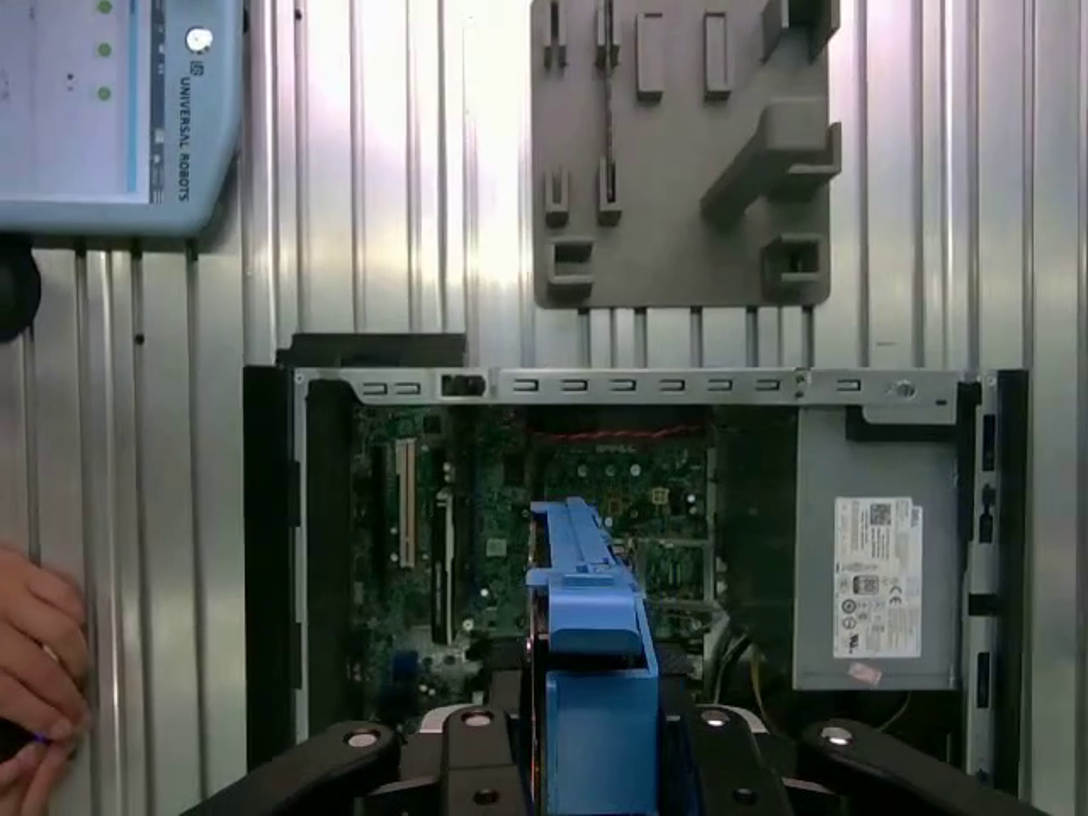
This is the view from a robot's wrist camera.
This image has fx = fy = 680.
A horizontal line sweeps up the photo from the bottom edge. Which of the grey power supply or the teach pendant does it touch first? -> The grey power supply
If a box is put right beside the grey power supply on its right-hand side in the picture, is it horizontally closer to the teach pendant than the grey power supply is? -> No
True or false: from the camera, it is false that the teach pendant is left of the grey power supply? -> False
